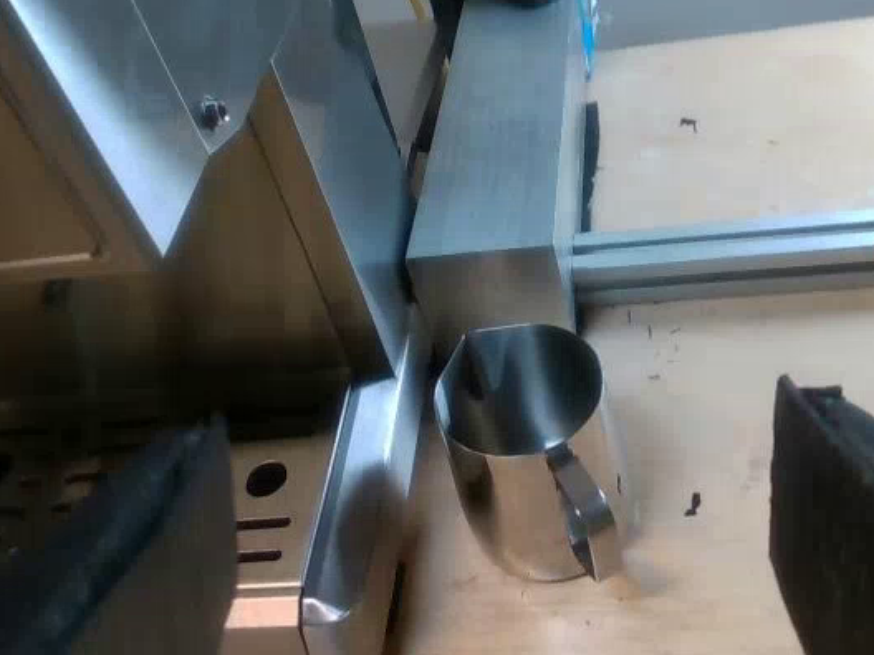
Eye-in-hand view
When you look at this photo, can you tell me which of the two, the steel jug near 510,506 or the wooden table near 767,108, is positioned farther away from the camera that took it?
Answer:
The wooden table
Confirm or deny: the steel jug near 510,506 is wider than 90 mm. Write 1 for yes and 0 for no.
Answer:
0
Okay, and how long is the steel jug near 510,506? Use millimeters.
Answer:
~113 mm
